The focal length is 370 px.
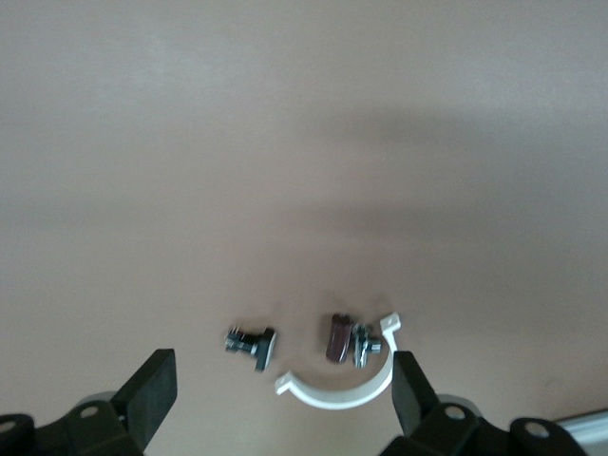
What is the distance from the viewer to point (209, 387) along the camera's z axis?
0.531 m

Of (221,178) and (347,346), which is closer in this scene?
(221,178)

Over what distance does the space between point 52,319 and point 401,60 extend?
1.777 feet

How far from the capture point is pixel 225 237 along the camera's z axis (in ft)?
1.491

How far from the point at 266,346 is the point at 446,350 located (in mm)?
253

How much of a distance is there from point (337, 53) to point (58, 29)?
11.31 inches

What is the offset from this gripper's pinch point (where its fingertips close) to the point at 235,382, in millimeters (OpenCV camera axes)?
(-93, 154, 364)

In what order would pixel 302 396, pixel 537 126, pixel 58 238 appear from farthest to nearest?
pixel 302 396 → pixel 58 238 → pixel 537 126

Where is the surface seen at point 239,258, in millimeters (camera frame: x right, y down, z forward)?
(-85, 34, 465)

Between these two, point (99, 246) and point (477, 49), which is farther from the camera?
point (99, 246)

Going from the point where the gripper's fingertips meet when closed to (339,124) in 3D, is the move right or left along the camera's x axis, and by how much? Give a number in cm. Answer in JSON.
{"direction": "right", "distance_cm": 4.7}

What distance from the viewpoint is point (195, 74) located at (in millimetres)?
391

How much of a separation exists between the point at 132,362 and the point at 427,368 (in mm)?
420

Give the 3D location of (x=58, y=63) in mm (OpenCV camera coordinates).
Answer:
(-261, -178, 383)

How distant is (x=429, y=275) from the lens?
479mm

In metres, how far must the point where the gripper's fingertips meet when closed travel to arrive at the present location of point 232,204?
0.303

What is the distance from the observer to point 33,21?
370 millimetres

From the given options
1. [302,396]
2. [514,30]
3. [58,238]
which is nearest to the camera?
[514,30]

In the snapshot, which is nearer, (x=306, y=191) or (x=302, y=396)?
(x=306, y=191)

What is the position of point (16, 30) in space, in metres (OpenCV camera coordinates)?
(-0.295, -0.204, 0.373)

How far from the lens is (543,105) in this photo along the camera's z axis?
41.1 centimetres

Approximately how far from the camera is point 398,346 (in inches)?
20.26

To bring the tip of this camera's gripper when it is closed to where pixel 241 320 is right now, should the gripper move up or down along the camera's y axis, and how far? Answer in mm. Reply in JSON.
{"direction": "down", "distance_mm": 57}

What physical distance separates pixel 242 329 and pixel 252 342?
2.3 cm

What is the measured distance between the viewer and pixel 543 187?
443mm

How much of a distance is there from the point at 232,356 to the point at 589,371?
0.525 m

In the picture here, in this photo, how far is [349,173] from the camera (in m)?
0.432
